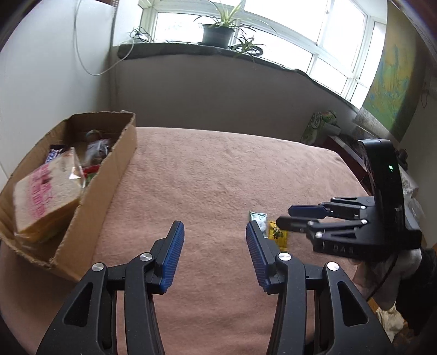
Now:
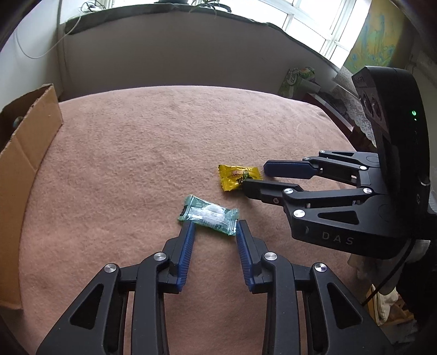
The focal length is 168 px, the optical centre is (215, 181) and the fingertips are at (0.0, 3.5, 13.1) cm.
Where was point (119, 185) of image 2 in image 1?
[197, 202]
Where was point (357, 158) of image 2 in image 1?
[359, 201]
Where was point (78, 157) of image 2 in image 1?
[160, 177]
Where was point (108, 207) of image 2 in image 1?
[190, 215]
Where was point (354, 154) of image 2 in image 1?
[357, 198]
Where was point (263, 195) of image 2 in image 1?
[293, 227]
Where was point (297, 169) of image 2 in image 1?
[314, 211]
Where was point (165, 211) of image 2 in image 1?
[228, 222]
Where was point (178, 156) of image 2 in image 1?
[235, 189]
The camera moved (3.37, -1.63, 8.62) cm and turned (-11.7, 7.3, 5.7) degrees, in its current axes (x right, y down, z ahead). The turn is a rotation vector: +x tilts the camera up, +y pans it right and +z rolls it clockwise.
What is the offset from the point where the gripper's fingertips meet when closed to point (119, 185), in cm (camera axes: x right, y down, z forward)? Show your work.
Match in image 1: (197, 202)
Lens distortion: too large to triangulate
Depth by eye ~ 13.1 cm
Right of the camera ~ -8.4 cm
Down from the camera ~ 0.4 cm
From the fingertips = (right, down, depth) - fingertips = (-8.4, 0.4, 13.1) - (0.0, 3.5, 13.1) = (-8.4, -3.1, 0.0) cm
Between the fingers? no
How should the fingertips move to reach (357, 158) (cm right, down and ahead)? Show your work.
Match in image 1: (359, 201)
Lens distortion: too large to triangulate
Depth by eye ~ 12.3 cm
Right of the camera ~ 14.3 cm
Down from the camera ~ -2.3 cm
From the fingertips = (right, down, depth) - fingertips = (14.3, -2.3, 12.3) - (0.0, 3.5, 13.1) = (14.3, -5.8, -0.8) cm
Between the fingers? no
